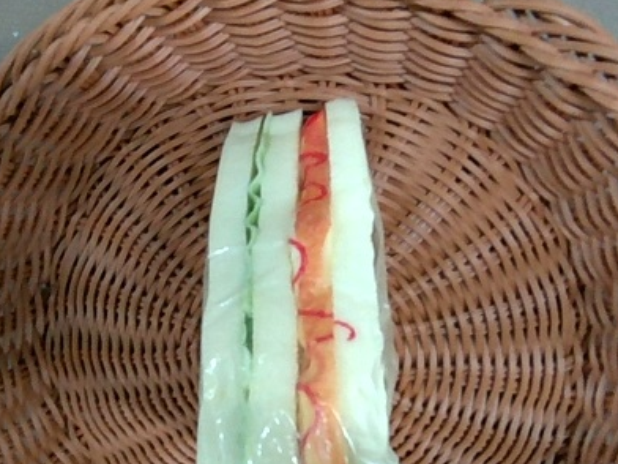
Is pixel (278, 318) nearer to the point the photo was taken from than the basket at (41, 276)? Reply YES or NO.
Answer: YES.
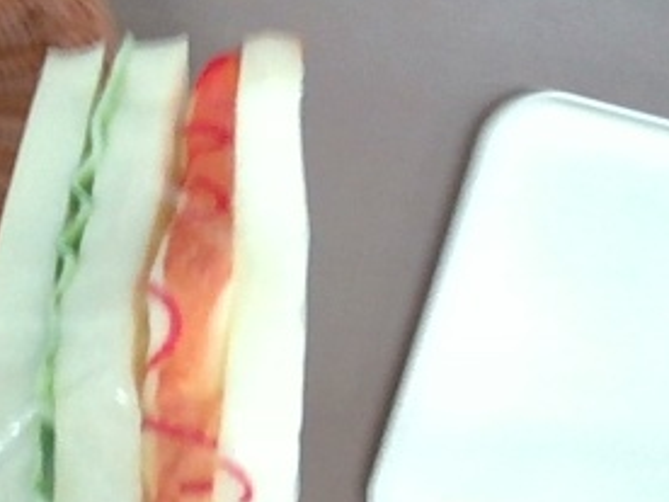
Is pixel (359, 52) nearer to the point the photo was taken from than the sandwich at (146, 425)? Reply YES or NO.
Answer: NO.
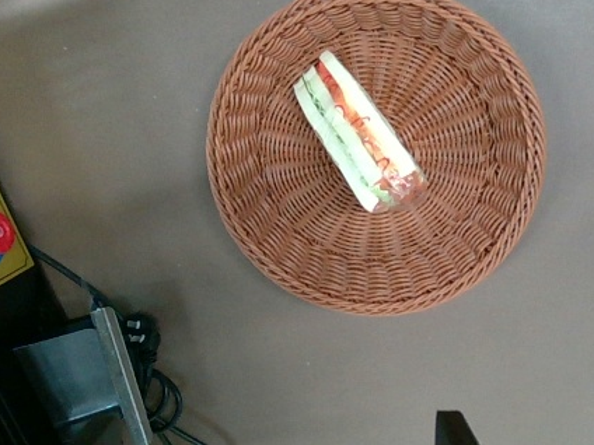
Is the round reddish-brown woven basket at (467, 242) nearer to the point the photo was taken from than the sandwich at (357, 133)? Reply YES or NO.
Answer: NO.
